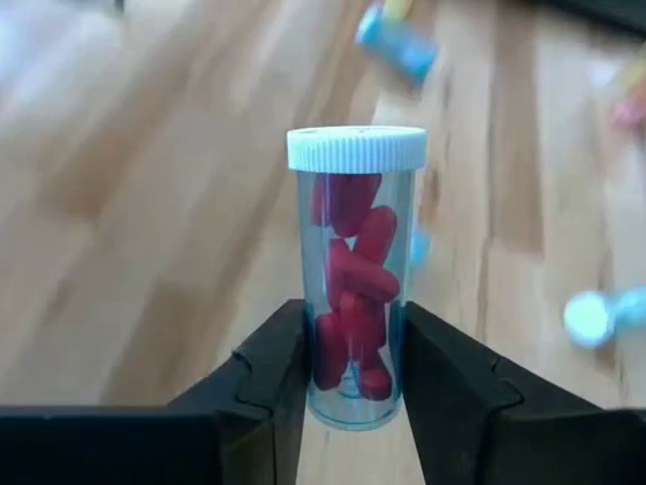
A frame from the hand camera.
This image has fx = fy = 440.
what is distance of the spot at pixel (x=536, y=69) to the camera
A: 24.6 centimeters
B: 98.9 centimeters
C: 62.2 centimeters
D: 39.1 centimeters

D: 39.1 centimeters

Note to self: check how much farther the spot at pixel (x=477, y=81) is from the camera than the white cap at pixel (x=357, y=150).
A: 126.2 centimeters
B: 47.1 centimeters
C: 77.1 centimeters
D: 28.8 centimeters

D: 28.8 centimeters

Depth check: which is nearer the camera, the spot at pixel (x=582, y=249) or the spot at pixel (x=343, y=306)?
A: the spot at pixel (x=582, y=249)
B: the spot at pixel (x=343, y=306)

B: the spot at pixel (x=343, y=306)

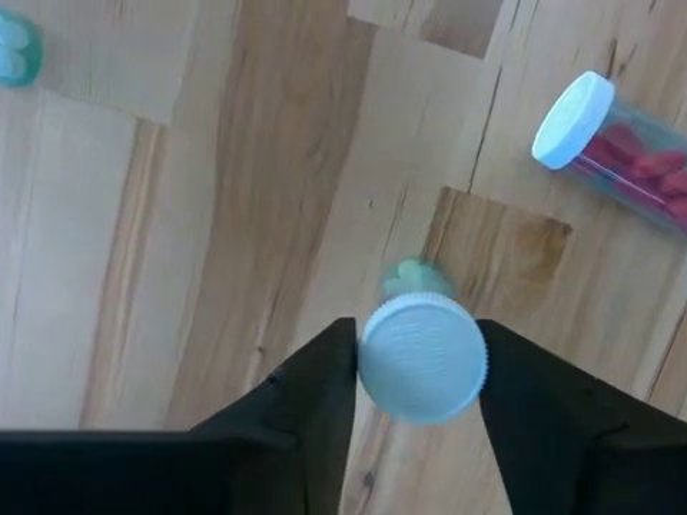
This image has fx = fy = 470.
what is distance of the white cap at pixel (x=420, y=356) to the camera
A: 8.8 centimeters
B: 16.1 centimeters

A: 8.8 centimeters

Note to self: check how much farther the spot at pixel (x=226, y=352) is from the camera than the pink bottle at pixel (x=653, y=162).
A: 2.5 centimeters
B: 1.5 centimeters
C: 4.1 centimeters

C: 4.1 centimeters

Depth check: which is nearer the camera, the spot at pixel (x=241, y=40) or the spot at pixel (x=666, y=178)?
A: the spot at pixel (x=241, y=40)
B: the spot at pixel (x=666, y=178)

B: the spot at pixel (x=666, y=178)

